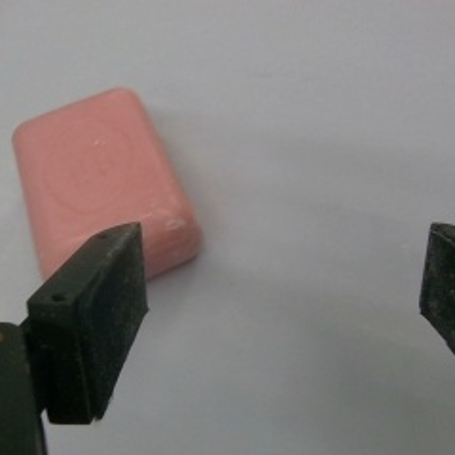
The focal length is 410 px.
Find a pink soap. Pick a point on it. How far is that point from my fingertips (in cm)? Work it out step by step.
Where the fingertips would meet: at (284, 251), depth ≈ 11.2 cm
Pink soap: at (97, 173), depth ≈ 14.1 cm
Ahead = object depth − fingertip depth = 14.1 − 11.2 = 2.9 cm
Right of the fingertips ≈ -6.2 cm
Down from the fingertips ≈ -2.5 cm
Total distance = √(ahead² + right² + down²) = √(2.9² + (-6.2)² + (-2.5)²) = 7.3 cm
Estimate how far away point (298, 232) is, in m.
0.15
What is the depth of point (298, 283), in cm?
14.5
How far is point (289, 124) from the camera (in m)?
0.18
